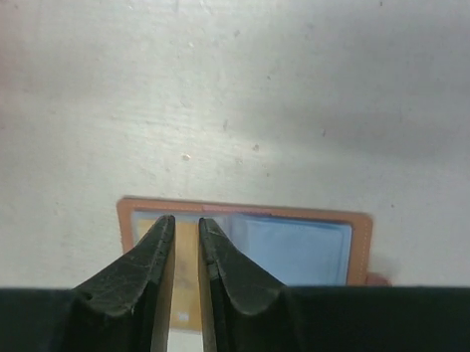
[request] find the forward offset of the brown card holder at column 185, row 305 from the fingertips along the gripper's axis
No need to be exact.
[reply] Around 0.03m.
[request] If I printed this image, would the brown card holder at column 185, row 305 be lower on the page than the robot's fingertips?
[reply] Yes.
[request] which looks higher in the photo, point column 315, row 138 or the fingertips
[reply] Point column 315, row 138.
